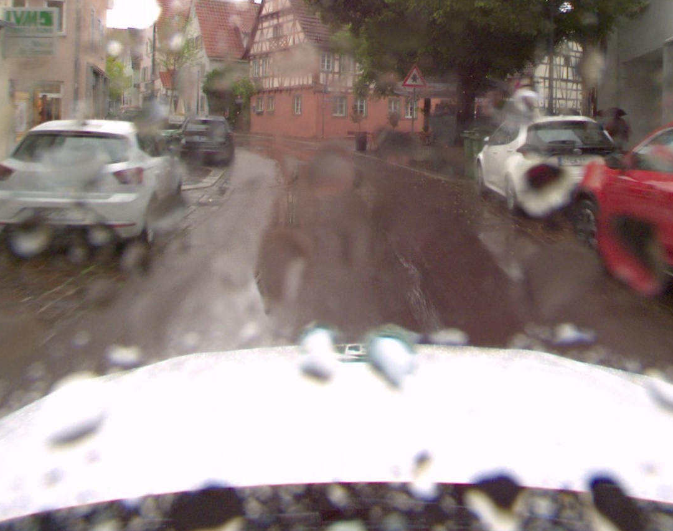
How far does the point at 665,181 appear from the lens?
4.46m

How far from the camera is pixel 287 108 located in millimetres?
37398

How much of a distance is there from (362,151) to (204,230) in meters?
15.9

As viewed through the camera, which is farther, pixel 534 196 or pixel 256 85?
pixel 256 85

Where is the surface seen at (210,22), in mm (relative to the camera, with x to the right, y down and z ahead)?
(-10683, -20042, 48138)

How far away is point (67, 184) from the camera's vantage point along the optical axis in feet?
21.2

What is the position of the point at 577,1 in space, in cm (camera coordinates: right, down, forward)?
(581, -615, 1333)

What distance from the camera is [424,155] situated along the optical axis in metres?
18.4

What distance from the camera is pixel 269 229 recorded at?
8092mm

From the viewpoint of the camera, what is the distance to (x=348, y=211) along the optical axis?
9441mm

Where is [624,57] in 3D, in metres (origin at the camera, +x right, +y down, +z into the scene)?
(8.76, -6.11, 17.14)

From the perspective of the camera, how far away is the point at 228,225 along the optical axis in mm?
8387

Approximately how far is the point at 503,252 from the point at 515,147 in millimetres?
1588

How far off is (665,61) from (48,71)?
60.0 feet

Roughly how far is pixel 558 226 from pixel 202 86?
42007 mm

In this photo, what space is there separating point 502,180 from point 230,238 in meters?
4.53

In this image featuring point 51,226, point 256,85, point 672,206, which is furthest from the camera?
point 256,85

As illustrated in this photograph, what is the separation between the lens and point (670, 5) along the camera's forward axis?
515 inches

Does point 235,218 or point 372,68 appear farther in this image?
point 372,68

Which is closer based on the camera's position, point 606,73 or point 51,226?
point 51,226

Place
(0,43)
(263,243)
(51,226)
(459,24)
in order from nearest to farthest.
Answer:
(51,226)
(263,243)
(0,43)
(459,24)

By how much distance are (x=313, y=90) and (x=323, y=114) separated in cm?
154

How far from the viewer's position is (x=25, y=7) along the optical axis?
32.1 feet
